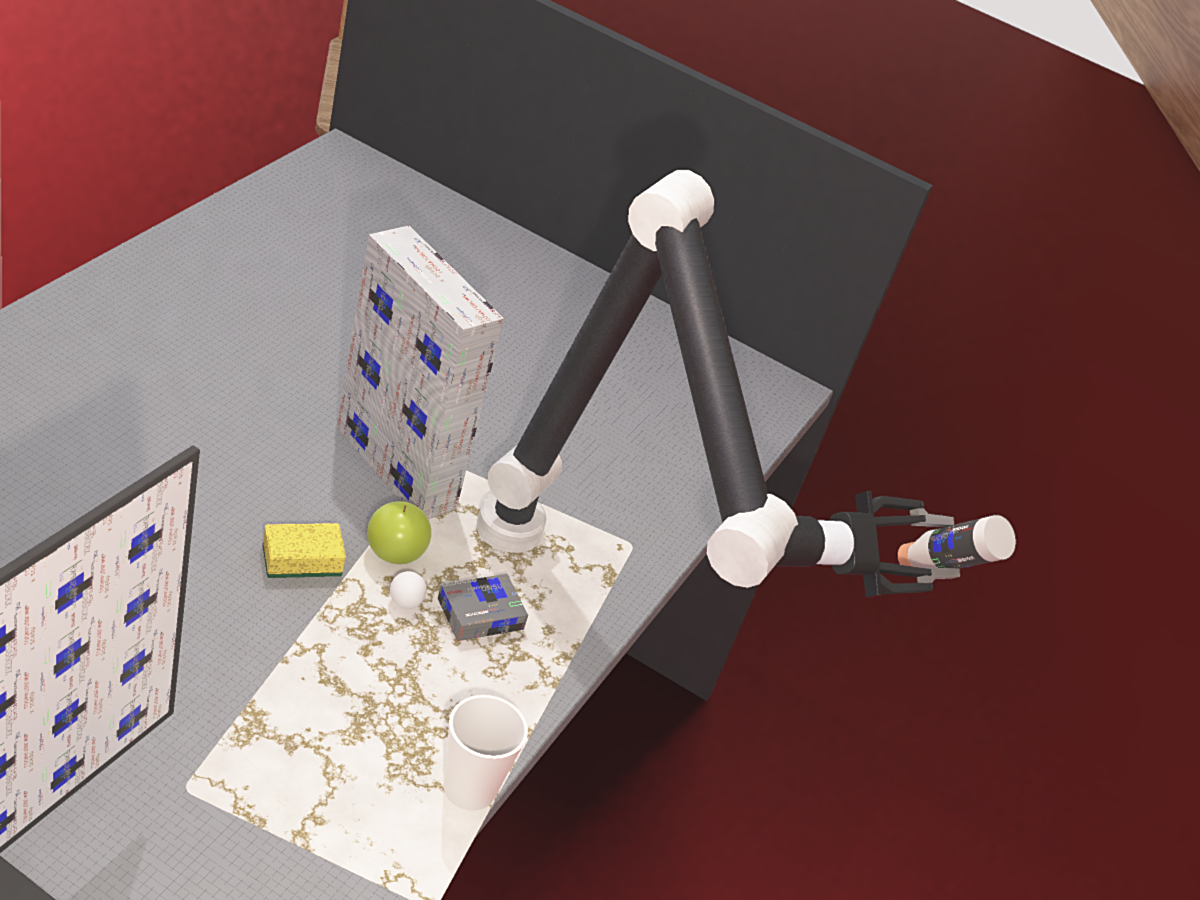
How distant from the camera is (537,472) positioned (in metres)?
1.893

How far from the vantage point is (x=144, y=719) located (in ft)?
4.883

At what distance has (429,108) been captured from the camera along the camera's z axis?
250.6cm

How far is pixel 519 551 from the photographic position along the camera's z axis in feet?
6.433

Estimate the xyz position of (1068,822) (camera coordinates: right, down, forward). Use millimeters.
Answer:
(845, 672, 2838)

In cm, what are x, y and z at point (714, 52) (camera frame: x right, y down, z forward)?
(35.7, -123.8, 489.8)

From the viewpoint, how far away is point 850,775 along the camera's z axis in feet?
9.181

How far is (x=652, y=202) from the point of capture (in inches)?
63.12

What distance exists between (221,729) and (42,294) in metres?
0.770

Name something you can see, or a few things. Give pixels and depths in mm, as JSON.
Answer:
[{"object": "bottle", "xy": [961, 545], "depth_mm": 1615}, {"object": "ball", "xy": [408, 589], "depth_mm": 1824}]

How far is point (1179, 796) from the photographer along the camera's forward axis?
2954mm

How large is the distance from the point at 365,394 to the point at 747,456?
641mm

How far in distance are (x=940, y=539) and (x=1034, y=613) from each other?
1715 mm

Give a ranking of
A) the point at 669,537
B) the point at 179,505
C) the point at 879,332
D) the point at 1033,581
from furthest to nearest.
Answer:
1. the point at 879,332
2. the point at 1033,581
3. the point at 669,537
4. the point at 179,505

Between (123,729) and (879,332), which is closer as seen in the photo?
(123,729)

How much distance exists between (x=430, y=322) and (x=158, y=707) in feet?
1.817

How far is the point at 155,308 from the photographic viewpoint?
2.157 metres

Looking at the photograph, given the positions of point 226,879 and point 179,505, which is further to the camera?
point 226,879
